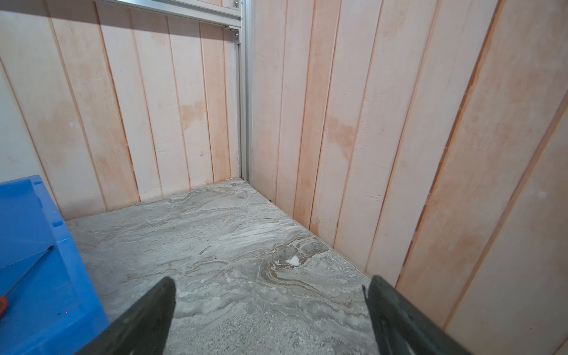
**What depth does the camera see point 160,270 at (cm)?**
29.1 centimetres

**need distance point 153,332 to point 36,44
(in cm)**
51.2 centimetres

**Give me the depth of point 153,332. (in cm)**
7.6 centimetres

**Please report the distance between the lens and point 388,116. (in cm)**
29.3 centimetres

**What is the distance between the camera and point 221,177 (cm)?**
60.6 centimetres

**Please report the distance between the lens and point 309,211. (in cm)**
46.1 centimetres

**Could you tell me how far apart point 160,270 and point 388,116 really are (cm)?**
39.8 centimetres

